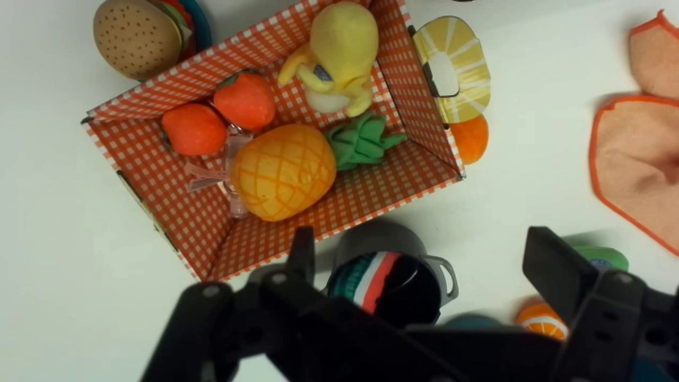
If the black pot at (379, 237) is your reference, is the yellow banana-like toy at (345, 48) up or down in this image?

Up.

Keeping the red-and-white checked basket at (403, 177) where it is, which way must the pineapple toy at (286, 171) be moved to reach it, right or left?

Right.

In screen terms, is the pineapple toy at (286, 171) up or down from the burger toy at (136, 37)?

Down.

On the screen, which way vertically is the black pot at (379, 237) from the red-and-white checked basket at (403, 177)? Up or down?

Down.

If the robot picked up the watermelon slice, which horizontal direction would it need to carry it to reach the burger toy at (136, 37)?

Left.

